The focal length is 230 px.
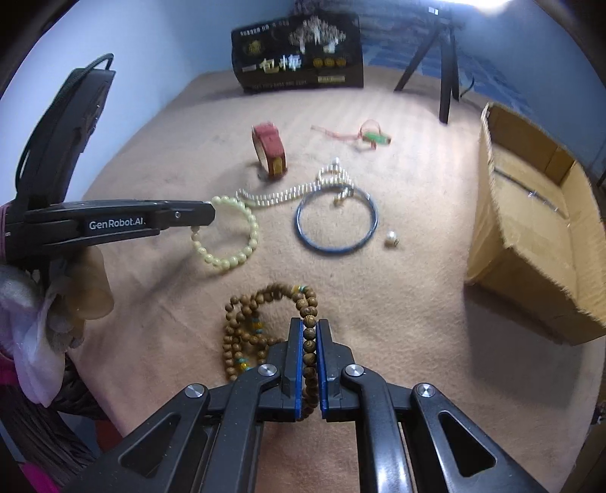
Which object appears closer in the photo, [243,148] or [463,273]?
[463,273]

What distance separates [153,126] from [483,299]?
67.5 centimetres

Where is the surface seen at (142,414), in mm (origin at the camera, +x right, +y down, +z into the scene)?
(-150, 140, 142)

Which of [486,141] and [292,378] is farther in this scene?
[486,141]

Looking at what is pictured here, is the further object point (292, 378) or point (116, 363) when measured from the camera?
point (116, 363)

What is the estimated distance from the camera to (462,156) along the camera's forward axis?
0.708 feet

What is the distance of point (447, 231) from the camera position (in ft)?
0.577

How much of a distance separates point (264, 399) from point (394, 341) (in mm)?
113

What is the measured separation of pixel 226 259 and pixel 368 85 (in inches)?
15.60

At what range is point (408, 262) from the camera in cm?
17.0

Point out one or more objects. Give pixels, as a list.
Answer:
- brown wooden bead string (254, 339)
- open cardboard box (530, 235)
- pale yellow-green bead bracelet (231, 235)

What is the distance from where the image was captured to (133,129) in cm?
41.0

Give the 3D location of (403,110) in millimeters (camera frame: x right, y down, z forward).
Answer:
(150, -233, 274)

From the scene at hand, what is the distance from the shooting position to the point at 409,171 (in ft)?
0.694

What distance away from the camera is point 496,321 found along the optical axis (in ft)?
0.445

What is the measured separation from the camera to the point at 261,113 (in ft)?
1.020

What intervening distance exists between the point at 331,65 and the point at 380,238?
0.335m

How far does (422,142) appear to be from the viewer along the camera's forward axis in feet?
0.764
